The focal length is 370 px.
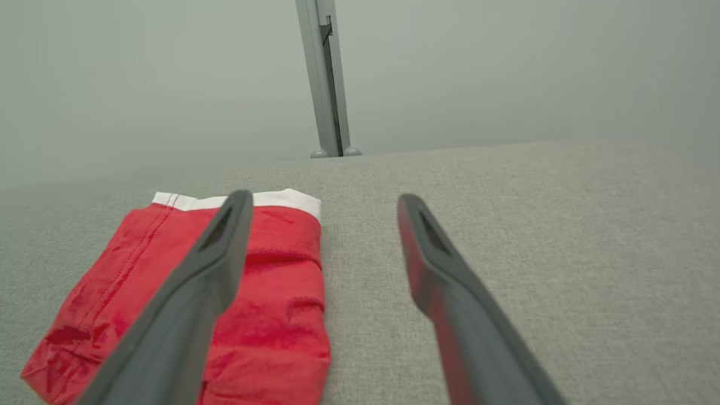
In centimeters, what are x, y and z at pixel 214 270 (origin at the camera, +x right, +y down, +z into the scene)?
(-3.2, 1.5, 7.8)

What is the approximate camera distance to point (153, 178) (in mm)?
471

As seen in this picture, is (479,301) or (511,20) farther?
(511,20)

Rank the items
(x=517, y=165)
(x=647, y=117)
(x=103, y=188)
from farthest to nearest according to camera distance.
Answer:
(x=647, y=117) → (x=103, y=188) → (x=517, y=165)

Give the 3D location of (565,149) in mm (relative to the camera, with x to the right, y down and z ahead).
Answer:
(231, -61, 429)

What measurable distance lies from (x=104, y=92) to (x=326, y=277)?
73.1cm

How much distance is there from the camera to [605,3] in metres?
0.584

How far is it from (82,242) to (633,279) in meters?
0.464

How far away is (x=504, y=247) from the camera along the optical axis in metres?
0.289

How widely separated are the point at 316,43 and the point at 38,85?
61.7 cm

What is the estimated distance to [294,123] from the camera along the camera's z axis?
730 mm

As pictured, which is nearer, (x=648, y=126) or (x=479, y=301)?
(x=479, y=301)

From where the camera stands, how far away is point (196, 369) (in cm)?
6.9

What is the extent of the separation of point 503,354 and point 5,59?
103.8 centimetres

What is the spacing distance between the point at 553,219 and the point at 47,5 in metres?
0.903

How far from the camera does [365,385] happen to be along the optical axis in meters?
0.208

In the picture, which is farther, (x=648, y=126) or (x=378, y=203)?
(x=648, y=126)

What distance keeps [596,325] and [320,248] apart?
0.191 m

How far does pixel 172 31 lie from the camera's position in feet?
2.106

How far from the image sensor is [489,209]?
331 mm

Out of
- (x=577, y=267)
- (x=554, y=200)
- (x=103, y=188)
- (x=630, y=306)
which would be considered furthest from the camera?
(x=103, y=188)

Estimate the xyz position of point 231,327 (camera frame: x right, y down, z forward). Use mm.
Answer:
(-73, 70, 206)

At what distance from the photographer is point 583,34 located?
0.613 metres
